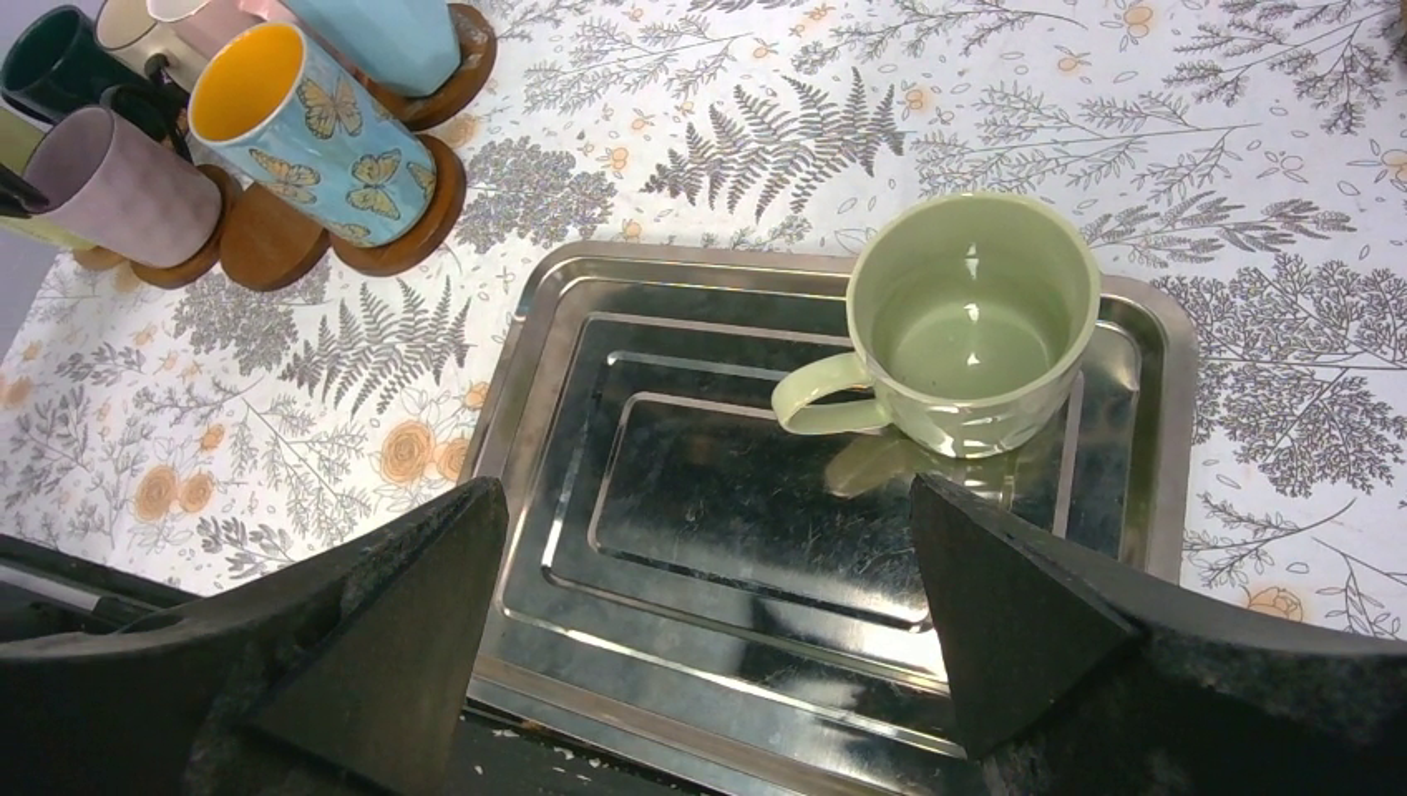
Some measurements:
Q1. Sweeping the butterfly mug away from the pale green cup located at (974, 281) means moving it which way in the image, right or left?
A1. left

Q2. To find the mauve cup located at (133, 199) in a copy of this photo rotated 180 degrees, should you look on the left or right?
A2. right

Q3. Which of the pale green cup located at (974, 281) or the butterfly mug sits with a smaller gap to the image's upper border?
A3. the butterfly mug

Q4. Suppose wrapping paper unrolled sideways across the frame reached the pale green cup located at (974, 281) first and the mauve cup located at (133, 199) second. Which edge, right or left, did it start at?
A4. right

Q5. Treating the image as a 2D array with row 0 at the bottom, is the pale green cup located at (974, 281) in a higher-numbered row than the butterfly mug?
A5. no

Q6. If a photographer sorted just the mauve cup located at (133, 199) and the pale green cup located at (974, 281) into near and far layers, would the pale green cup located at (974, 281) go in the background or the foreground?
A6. the foreground

